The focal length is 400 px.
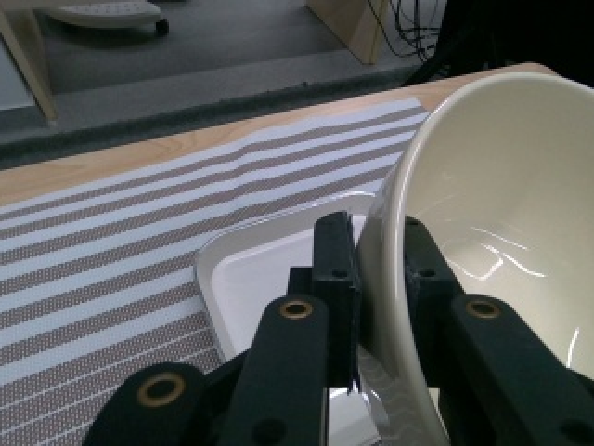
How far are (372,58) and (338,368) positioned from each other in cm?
170.7

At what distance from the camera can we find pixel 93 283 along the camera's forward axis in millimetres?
262

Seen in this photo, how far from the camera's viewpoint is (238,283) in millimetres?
266

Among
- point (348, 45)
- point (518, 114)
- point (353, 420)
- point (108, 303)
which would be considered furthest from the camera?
point (348, 45)

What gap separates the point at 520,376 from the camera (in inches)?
2.04

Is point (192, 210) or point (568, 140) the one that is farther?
point (192, 210)

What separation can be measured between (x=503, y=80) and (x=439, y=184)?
0.121ft

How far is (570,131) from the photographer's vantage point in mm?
110

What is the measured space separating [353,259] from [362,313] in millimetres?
11

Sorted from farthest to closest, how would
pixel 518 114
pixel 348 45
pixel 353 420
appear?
1. pixel 348 45
2. pixel 353 420
3. pixel 518 114

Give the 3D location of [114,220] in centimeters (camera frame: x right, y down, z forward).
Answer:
(-12.9, -0.2, 29.4)

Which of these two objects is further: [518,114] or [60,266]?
[60,266]

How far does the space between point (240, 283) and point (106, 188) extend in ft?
0.45

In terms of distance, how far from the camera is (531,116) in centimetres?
10.7

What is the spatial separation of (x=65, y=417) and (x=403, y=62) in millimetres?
1719

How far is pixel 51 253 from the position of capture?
0.897 feet

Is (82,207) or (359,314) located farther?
(82,207)

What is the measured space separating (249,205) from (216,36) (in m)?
1.55

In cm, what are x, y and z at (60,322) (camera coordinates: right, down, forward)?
(-13.8, 5.8, 24.5)

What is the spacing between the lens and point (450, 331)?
66 millimetres

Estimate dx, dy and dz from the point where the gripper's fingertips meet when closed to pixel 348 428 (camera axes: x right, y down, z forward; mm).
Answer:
(10, 102, 100)

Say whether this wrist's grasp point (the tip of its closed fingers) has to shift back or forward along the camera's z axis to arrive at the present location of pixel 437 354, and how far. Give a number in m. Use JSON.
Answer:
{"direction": "back", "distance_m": 0.042}

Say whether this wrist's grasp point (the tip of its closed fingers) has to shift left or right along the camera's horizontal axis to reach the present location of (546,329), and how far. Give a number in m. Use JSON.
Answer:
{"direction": "right", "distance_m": 0.068}

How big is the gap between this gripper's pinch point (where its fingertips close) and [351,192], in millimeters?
211

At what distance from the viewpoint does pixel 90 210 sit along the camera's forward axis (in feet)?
0.98

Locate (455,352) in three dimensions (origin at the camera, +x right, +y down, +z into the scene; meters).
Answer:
(0.026, 0.021, 0.064)

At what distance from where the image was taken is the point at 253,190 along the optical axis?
319mm
